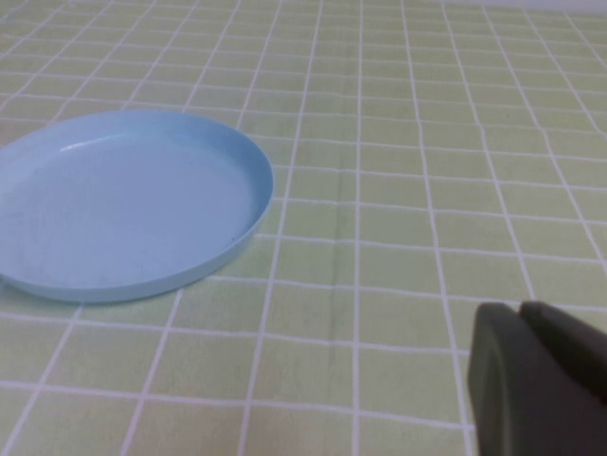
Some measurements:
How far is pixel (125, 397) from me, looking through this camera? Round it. Looks like 27 centimetres.
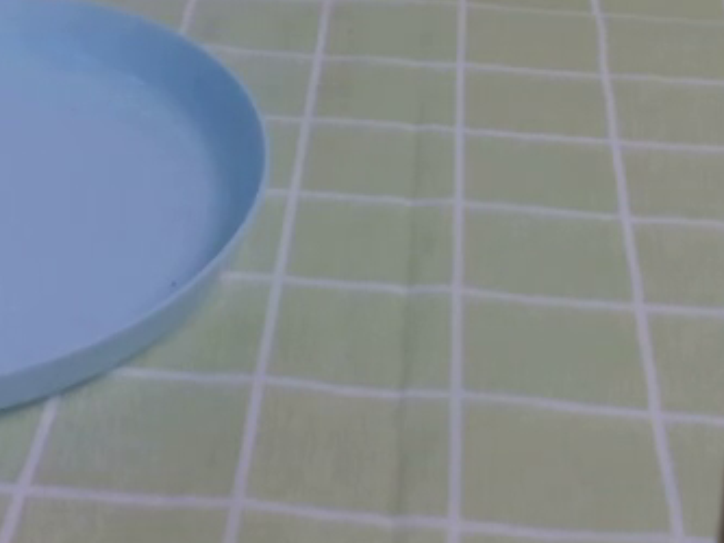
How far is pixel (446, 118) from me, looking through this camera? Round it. Looks like 43 centimetres.
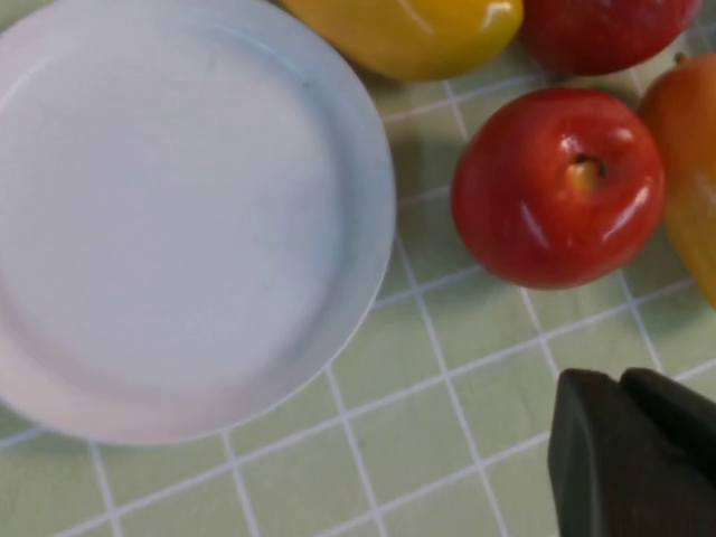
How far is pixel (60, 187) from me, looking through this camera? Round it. Looks like 28 centimetres.
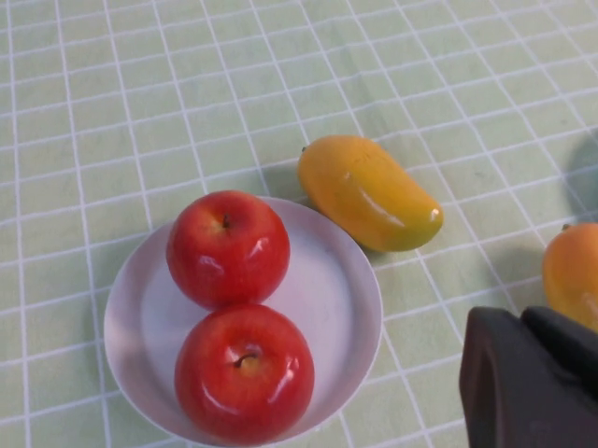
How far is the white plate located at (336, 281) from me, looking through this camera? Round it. Looks like 40 centimetres.
